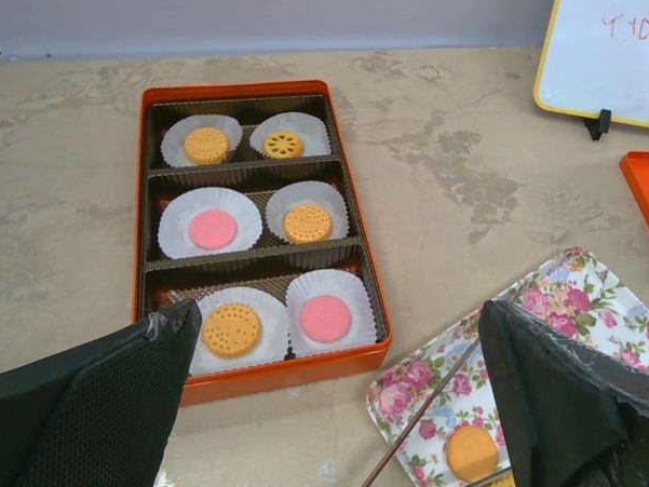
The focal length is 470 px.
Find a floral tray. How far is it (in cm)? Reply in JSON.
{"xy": [571, 292], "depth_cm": 48.0}
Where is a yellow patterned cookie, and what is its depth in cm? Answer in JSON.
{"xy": [206, 146], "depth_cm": 49.8}
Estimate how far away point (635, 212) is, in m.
0.560
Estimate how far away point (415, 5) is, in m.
0.647
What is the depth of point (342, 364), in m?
0.371
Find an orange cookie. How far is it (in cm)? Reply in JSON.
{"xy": [231, 327], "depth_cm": 39.6}
